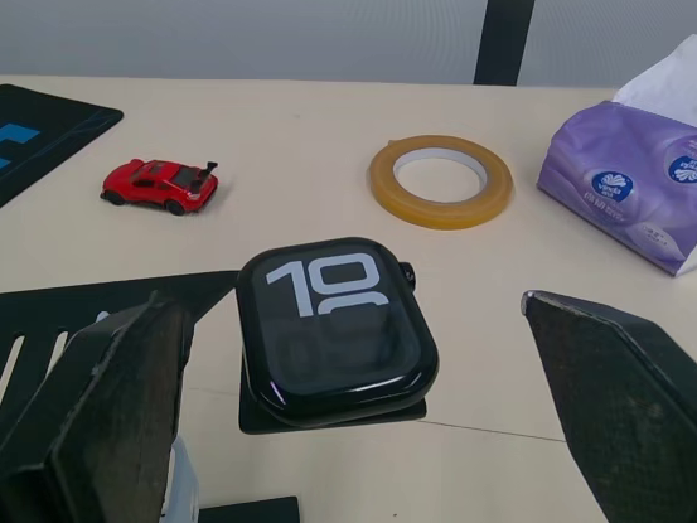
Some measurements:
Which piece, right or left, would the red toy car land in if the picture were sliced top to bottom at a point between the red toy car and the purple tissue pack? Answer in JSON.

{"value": "left"}

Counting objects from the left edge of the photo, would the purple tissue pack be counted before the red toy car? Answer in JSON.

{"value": "no"}

